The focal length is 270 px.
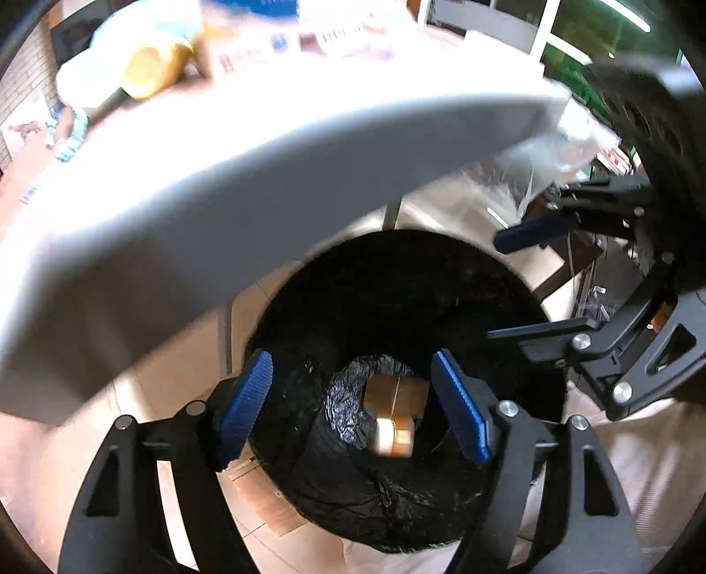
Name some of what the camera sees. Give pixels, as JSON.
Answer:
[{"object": "gold carton", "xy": [397, 390]}, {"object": "grey-edged round table", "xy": [220, 198]}, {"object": "black-lined trash bin", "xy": [441, 251]}, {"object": "cream lid", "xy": [388, 435]}]

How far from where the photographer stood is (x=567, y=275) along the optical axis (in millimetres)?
479
